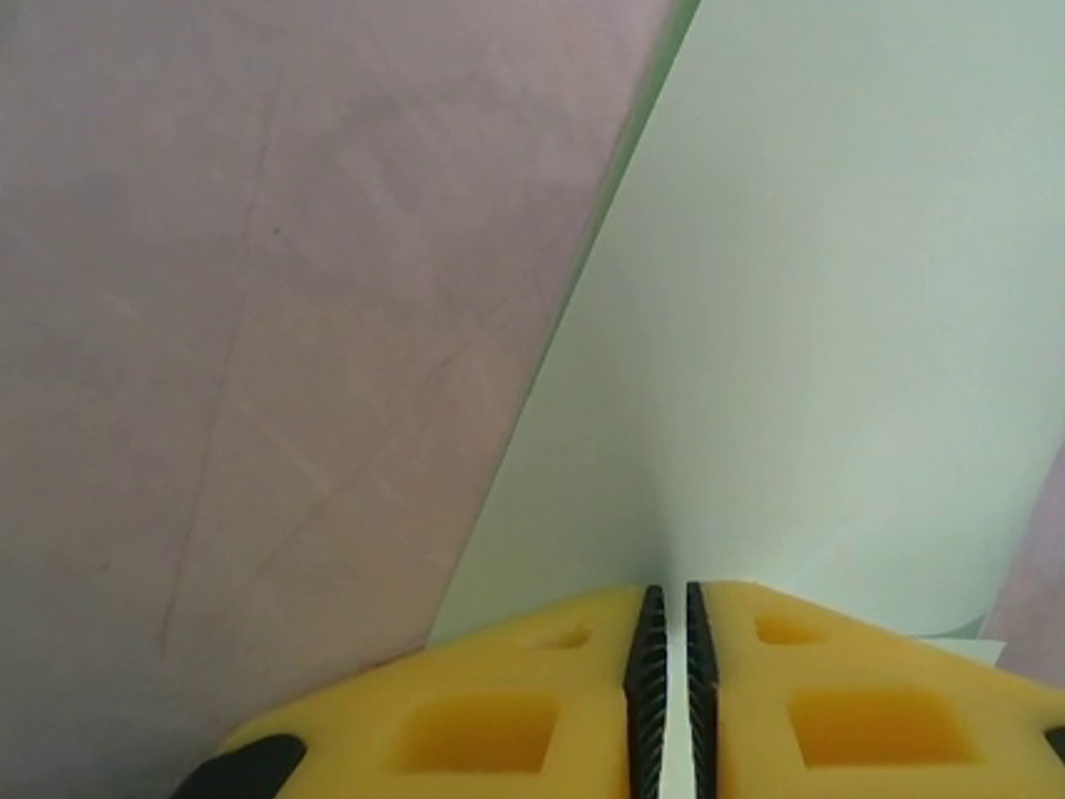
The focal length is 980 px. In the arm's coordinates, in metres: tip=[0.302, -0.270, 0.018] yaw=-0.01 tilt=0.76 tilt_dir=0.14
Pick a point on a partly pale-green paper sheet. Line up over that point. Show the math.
Partly pale-green paper sheet: pixel (842, 304)
Going straight down, the gripper lands at: (653, 618)
Offset right in the picture ≈ 0.025 m
Offset up in the picture ≈ 0.026 m
Picture right, in the arm's axes = (cos(yaw), sin(yaw)) = (cos(-0.01), sin(-0.01)) = (1.000, -0.010)
Picture up, in the arm's axes = (-sin(yaw), cos(yaw)) = (0.010, 1.000)
Move = offset right × picture right + offset up × picture up = 0.025 × (1.000, -0.010) + 0.026 × (0.010, 1.000) = (0.025, 0.026) m
Goal = tip + move = (0.302, -0.270) + (0.025, 0.026) = (0.327, -0.244) m
Length of the move = √(0.025² + 0.026²) = 0.036 m
Already lined up (within 0.02 m)? 0.036 ≥ 0.02, so no
